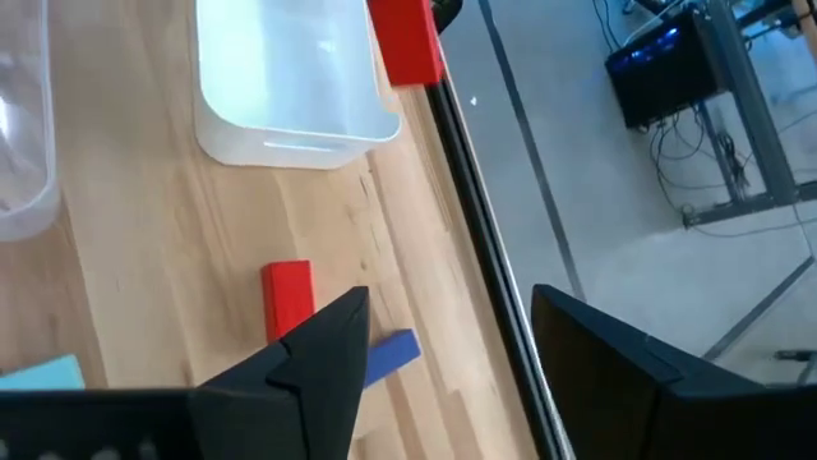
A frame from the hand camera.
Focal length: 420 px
Q1. How far off are the gripper fingertips from the white bin at pixel [290, 113]?
A1. 29.8 centimeters.

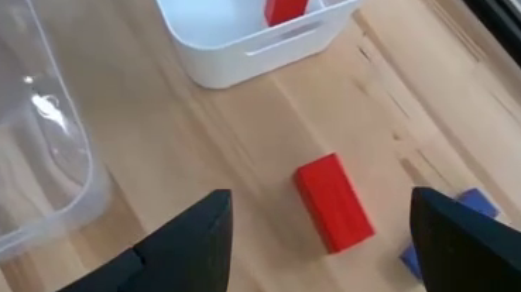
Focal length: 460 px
Q2. How far off are the gripper fingertips from the red block at pixel [321, 178]?
A2. 19.5 centimeters.

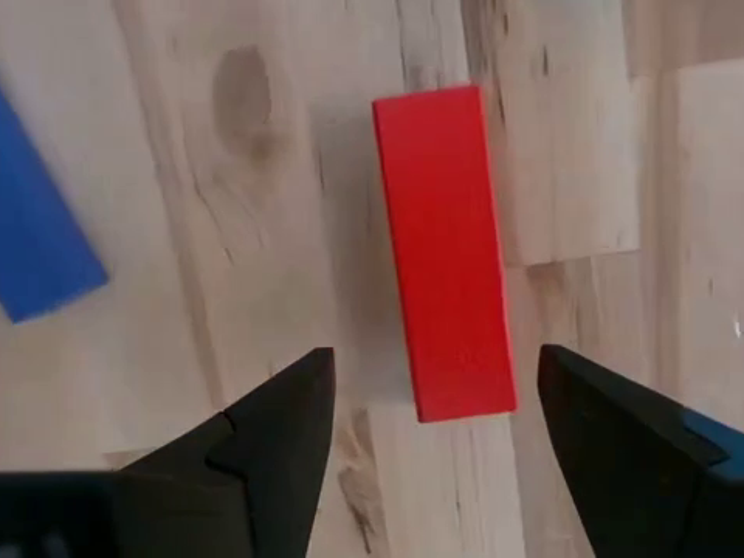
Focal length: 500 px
Q3. How far off are the gripper fingertips from the red block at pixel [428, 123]?
A3. 6.0 centimeters.

